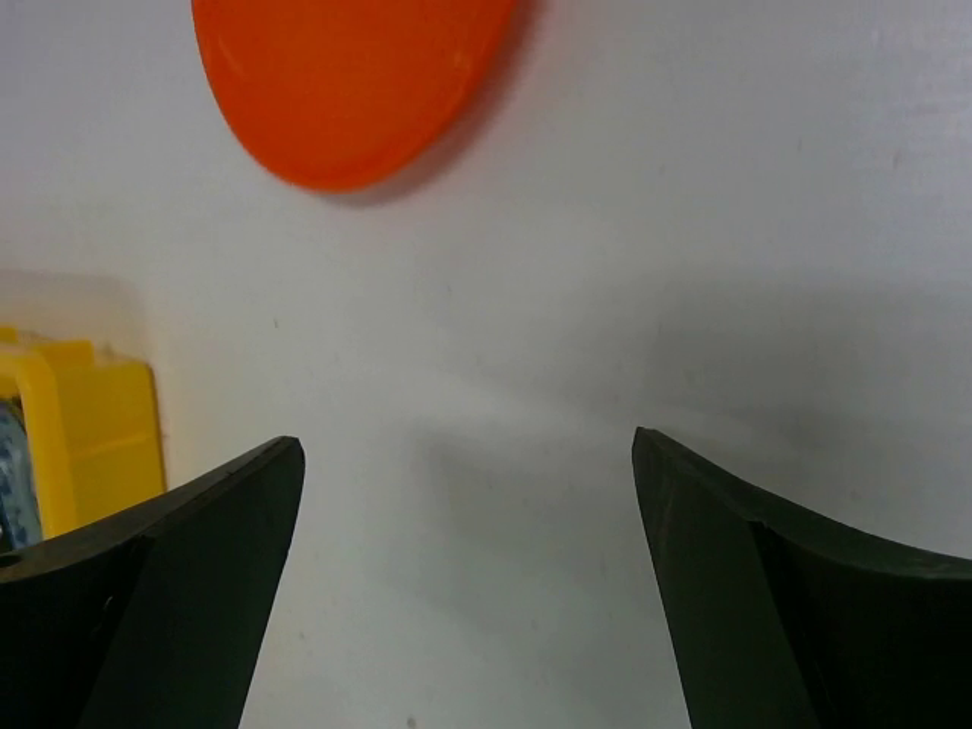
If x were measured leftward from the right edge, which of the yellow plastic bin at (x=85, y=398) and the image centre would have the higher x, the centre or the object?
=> The object
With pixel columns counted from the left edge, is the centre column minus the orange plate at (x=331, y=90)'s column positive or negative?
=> Positive
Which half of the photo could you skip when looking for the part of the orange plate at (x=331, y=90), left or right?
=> Right
